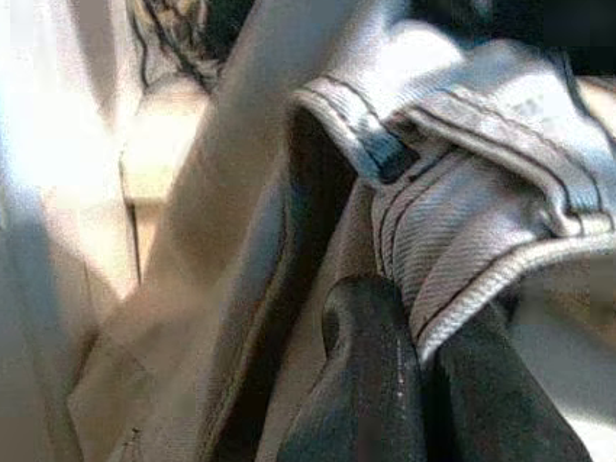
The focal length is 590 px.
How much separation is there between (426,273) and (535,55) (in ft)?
0.21

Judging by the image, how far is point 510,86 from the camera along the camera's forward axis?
0.342ft

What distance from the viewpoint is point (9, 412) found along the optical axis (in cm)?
29.2

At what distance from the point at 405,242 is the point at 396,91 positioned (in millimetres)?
31

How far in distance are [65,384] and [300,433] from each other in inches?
10.31

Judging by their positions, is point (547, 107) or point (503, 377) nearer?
point (503, 377)

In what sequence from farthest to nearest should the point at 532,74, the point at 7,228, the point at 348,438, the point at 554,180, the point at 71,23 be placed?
the point at 71,23, the point at 7,228, the point at 532,74, the point at 554,180, the point at 348,438

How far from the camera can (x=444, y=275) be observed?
78 millimetres

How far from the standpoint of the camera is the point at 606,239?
84 mm

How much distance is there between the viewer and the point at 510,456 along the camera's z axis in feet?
0.19

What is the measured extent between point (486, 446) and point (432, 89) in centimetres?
6.6

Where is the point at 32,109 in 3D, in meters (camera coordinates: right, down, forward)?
(-0.107, -0.047, 0.243)

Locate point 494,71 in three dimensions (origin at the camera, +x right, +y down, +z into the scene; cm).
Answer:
(3.5, -3.0, 11.0)

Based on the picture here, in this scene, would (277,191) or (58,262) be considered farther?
(58,262)

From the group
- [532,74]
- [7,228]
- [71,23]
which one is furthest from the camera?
[71,23]

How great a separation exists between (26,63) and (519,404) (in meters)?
0.23

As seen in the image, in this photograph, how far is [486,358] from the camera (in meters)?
0.07

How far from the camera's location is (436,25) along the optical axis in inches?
4.96

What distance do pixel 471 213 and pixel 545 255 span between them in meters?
0.01

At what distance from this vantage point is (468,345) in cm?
7.0

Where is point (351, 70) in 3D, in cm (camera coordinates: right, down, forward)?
(0.8, -2.9, 10.7)

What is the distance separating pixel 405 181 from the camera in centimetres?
9.3
